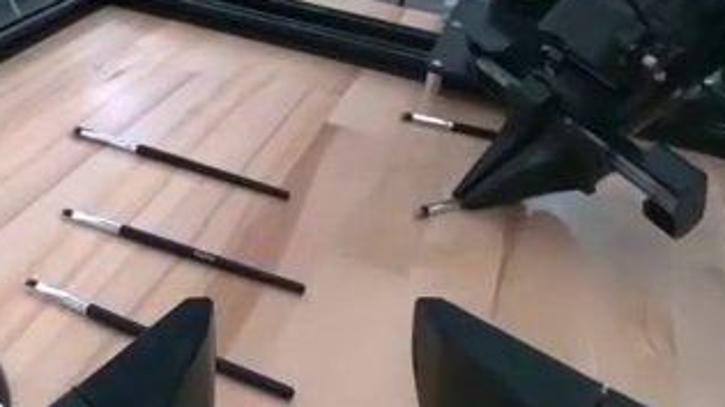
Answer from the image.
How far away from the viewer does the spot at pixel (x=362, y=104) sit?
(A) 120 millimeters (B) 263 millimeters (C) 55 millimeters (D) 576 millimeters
D
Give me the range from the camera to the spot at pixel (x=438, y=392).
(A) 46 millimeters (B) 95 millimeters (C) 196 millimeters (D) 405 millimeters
B
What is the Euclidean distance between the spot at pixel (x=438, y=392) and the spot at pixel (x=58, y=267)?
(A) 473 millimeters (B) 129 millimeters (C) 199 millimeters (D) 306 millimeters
D
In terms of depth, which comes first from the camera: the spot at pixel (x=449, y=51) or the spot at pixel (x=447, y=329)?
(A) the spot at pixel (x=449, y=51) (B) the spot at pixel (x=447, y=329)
B
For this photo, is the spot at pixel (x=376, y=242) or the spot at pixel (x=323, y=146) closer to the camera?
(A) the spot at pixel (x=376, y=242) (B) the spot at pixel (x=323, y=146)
A
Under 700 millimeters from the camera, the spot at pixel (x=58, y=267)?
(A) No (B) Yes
B
